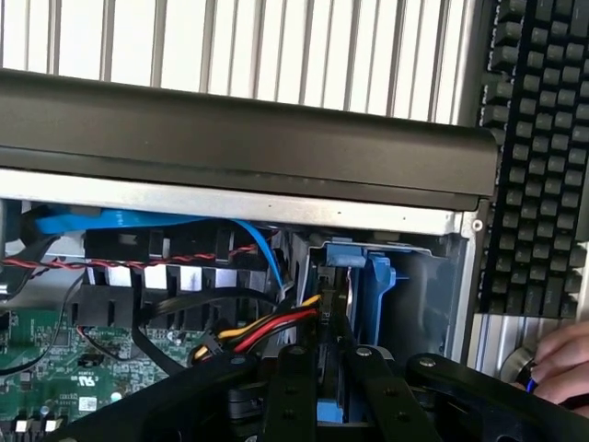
- Depth to the disk at x=340, y=296, please. [cm]
- 17.1cm
- The disk at x=340, y=296 is how far from the keyboard at x=543, y=138 in cm?
- 25.8cm
- Who's closer to the camera, the keyboard at x=543, y=138 or the spot at pixel x=41, y=173?
- The spot at pixel x=41, y=173
- the spot at pixel x=298, y=116 further than 30cm from cam
- No
